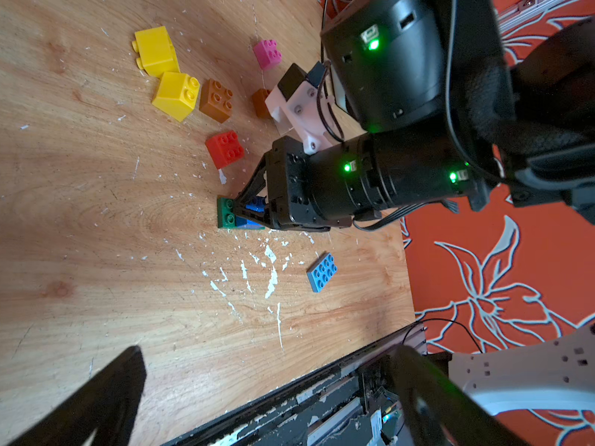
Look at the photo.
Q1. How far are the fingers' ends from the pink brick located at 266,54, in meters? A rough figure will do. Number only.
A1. 0.39

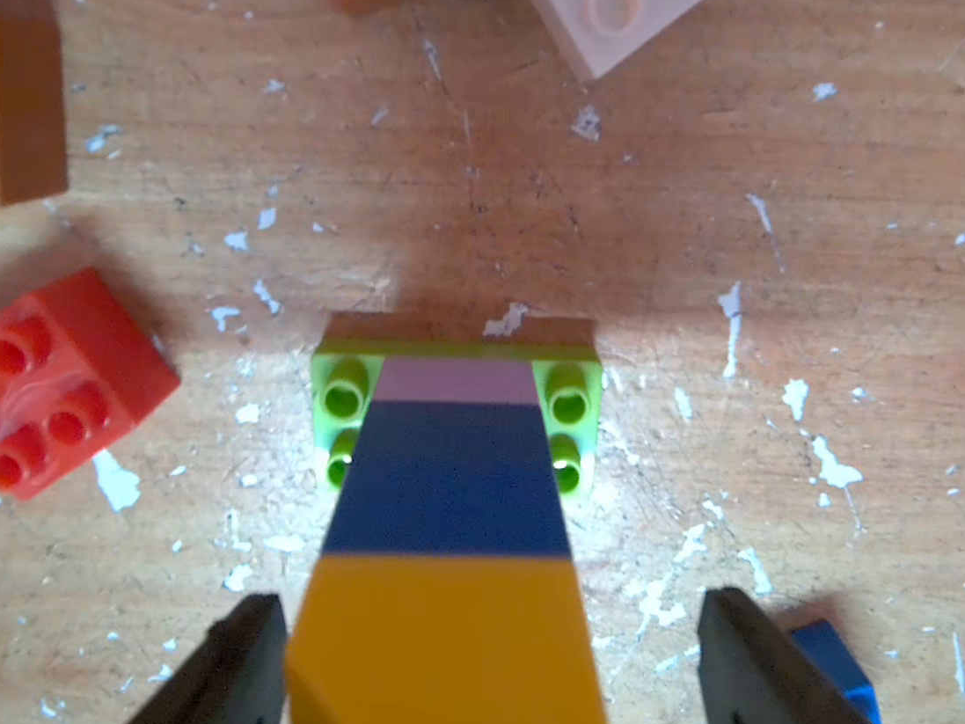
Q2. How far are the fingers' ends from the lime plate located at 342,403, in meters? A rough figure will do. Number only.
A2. 0.05

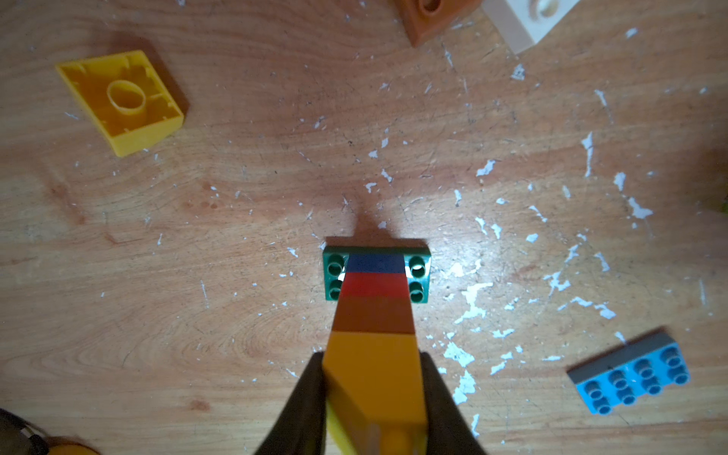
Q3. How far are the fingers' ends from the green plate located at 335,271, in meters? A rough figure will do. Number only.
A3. 0.06

